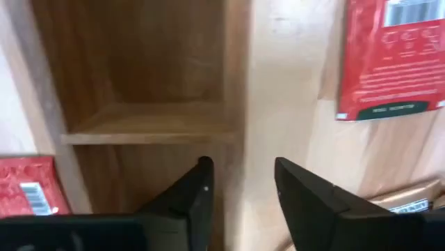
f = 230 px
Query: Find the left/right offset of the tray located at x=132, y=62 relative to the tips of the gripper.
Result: 6.0 centimetres left
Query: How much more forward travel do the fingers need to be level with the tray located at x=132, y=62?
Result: 3.1 centimetres
